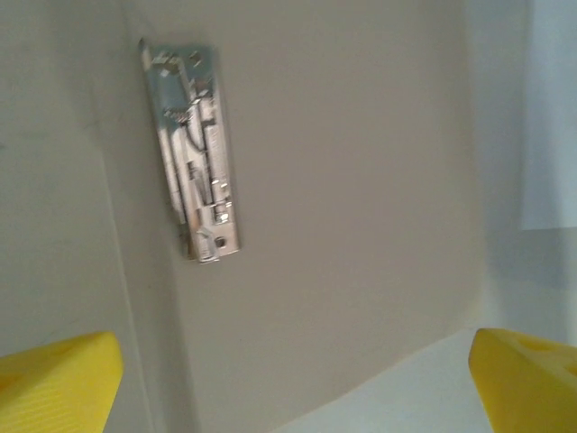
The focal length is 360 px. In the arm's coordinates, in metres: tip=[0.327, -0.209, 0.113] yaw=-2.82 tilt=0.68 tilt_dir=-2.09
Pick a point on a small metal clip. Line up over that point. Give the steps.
Small metal clip: at (195, 153)
Spot straight below the gripper: (196, 286)
Error right in the picture ≈ -0.001 m
Error up in the picture ≈ 0.064 m
Picture right, in the arm's axes = (cos(yaw), sin(yaw)) = (cos(-2.82), sin(-2.82)) = (-0.949, -0.316)
Picture up, in the arm's axes = (-sin(yaw), cos(yaw)) = (0.316, -0.949)
Move = error right * picture right + error up * picture up = -0.001 * (-0.949, -0.316) + 0.064 * (0.316, -0.949) = (0.021, -0.060) m
Goal = tip + move = (0.327, -0.209) + (0.021, -0.060) = (0.348, -0.269) m
Length of the move = sqrt(0.021^2 + (-0.060)^2) = 0.064 m
Lined up to begin with (within 0.02 m)? 0.064 >= 0.02, so no
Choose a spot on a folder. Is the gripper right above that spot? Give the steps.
Folder: at (361, 179)
Spot straight below the gripper: (196, 286)
Error right in the picture ≈ 0.103 m
Error up in the picture ≈ 0.055 m
Picture right, in the arm's axes = (cos(yaw), sin(yaw)) = (cos(-2.82), sin(-2.82)) = (-0.949, -0.316)
Picture up, in the arm's axes = (-sin(yaw), cos(yaw)) = (0.316, -0.949)
Move = error right * picture right + error up * picture up = 0.103 * (-0.949, -0.316) + 0.055 * (0.316, -0.949) = (-0.080, -0.085) m
Goal = tip + move = (0.327, -0.209) + (-0.080, -0.085) = (0.247, -0.294) m
Length of the move = sqrt((-0.080)^2 + (-0.085)^2) = 0.117 m
Lined up (within 0.02 m)? 0.117 >= 0.02, so no
